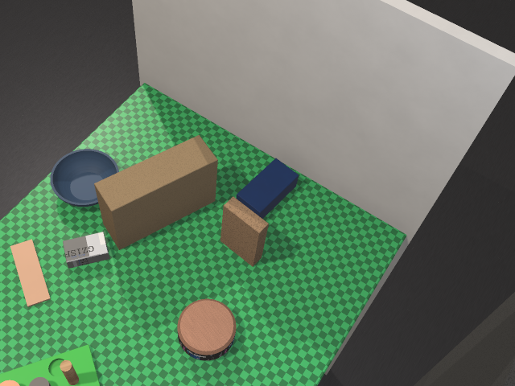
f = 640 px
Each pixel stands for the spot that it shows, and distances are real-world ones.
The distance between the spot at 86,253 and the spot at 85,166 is 0.173 metres.
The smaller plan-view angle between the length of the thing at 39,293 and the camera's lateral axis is 66°.
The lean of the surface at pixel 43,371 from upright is 90°.
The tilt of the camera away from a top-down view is 32°.
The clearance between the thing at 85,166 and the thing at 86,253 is 0.049 metres.
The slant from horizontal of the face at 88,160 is 49°.
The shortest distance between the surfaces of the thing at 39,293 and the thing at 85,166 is 0.076 metres.
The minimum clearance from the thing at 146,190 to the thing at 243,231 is 0.062 metres.
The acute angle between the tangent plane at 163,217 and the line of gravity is 0°.
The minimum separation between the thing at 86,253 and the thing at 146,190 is 0.009 metres.
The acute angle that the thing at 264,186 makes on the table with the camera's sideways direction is 49°.
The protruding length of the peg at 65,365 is 0.066 metres.
